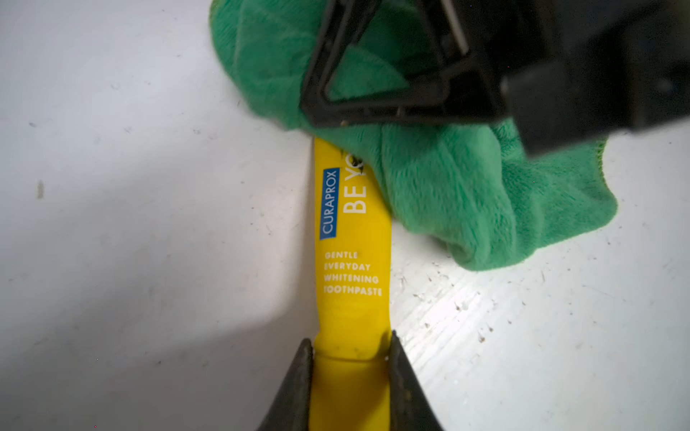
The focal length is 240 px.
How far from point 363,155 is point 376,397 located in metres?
0.086

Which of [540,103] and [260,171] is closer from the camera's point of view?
[540,103]

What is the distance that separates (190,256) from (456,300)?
0.413 feet

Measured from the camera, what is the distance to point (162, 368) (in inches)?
3.86

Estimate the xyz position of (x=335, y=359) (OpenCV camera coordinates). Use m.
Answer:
(-0.003, 0.050, 0.087)

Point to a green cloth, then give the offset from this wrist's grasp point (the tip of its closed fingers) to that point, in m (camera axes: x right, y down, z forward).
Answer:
[466,194], offset (0.045, -0.057, -0.007)

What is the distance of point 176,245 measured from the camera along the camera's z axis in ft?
0.356

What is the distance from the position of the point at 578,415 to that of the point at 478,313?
0.201 feet

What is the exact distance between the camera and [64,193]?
108 mm

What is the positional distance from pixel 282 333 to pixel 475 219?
0.091m

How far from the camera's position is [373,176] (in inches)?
4.22

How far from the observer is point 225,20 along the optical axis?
0.388ft

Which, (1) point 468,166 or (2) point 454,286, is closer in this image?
(1) point 468,166

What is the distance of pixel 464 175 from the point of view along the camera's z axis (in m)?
0.089

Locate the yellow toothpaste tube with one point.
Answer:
(355, 239)

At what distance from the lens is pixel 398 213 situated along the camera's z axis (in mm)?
100

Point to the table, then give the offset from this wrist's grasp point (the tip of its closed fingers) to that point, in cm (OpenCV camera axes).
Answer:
(149,223), offset (-8.8, -4.5, 1.4)

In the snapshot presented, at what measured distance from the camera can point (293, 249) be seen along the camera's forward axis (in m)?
0.114

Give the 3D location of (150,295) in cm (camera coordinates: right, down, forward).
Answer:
(-8.3, 3.3, 10.3)

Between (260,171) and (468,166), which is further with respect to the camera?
(260,171)
